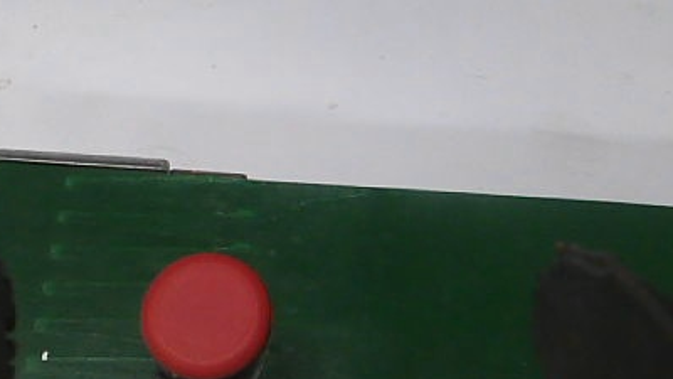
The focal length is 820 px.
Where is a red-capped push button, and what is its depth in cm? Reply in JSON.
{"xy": [206, 317], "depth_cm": 26.4}
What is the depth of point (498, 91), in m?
0.447
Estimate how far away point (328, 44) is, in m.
0.462
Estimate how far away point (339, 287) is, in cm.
32.1
